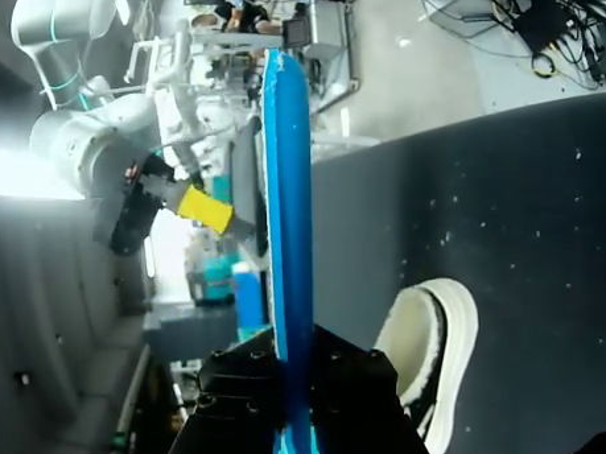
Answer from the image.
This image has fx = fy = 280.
**Does the insole at (288, 219) appear deeper in the image than the shoe at (435, 345)? (Y/N)**
N

**How far into the scene is point (516, 186), counting from the camera? Use mm. Answer in a sentence.**
The distance from the camera to point (516, 186) comes out to 163 mm.

**Distance between the shoe at (435, 345) and the insole at (288, 219) please
Use mm. Answer in a sentence.**
The Euclidean distance from the shoe at (435, 345) to the insole at (288, 219) measures 188 mm.

**Please determine whether point (275, 28) is closer to the camera than point (119, 429). (Y/N)**
Y

**I want to know how far point (448, 298) is from the camera. Use mm. Answer in a sentence.**
From where the picture was taken, point (448, 298) is about 205 mm away.

**Estimate depth: point (446, 300). Use mm. Tell me briefly.**
The z-distance from the camera to point (446, 300) is 204 mm.

**What's the camera's distance to point (202, 219)? Use mm. Tell me briefly.**
In camera coordinates, point (202, 219) has a depth of 202 mm.

